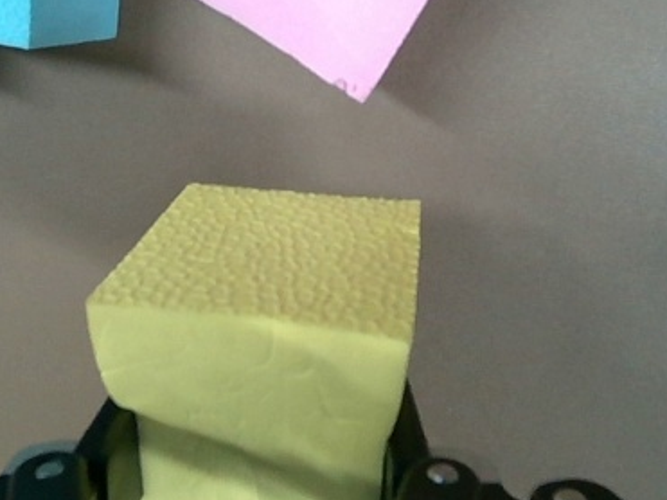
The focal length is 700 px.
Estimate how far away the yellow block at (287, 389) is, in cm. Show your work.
Real size ≈ 5.6 cm
Edges: (103, 376), (400, 398)
Size in pixels = √((400 - 103)² + (398 - 376)²) = 298 px
Depth = focal length · real size / size in pixels = 700 · 5.6 / 298 = 13.2 cm
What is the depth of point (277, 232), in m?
0.157
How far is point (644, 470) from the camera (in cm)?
26.8
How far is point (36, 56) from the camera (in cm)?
26.1
